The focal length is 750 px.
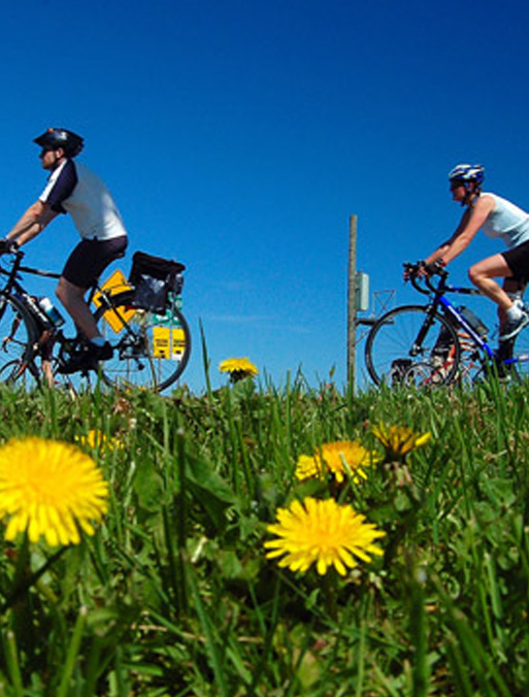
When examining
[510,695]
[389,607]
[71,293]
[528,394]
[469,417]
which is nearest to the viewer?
[510,695]

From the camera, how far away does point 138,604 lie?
28.0 inches

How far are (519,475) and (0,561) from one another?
0.88 m

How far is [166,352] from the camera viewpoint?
9.03 metres

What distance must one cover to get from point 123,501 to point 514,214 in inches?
296

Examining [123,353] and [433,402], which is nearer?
[433,402]

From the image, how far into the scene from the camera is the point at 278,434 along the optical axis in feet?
4.88

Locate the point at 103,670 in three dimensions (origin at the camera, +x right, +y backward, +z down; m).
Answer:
(-0.16, -0.74, 0.32)

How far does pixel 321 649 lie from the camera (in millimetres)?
810

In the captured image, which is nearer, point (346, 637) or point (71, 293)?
point (346, 637)

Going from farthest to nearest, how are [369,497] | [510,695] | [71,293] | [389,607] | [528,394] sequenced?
[71,293] > [528,394] > [369,497] > [389,607] > [510,695]

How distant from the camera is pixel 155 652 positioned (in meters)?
0.81

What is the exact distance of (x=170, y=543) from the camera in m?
0.84

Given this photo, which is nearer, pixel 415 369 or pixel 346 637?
pixel 346 637

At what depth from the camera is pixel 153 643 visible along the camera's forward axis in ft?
2.66

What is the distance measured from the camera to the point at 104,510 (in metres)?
0.63

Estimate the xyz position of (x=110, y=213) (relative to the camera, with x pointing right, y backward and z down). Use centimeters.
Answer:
(-156, -757, -136)

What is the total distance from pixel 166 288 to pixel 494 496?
7804 millimetres

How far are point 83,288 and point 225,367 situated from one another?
20.2 ft

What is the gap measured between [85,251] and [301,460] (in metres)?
6.90

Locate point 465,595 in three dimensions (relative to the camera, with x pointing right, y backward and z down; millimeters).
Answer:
(250, -927, 307)

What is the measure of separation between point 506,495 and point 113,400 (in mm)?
1480

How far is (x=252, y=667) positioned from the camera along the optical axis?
778 millimetres
